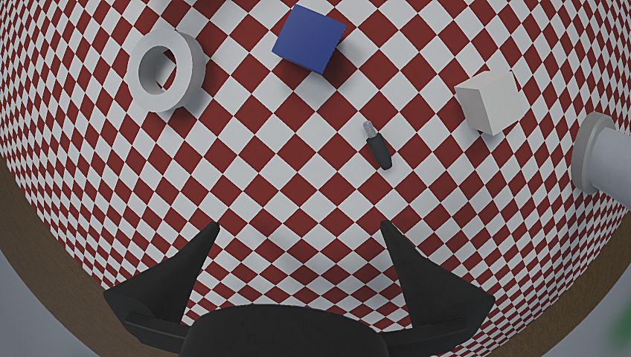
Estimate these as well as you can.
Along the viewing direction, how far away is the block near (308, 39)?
It's about 11.0 centimeters away.
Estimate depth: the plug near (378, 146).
Somewhere near 14.9 centimeters.
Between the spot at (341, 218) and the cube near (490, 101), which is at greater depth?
The spot at (341, 218) lies farther out.
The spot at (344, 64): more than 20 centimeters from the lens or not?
Nope
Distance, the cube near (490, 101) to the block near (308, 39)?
~10.9 centimeters
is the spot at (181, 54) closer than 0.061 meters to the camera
Nope
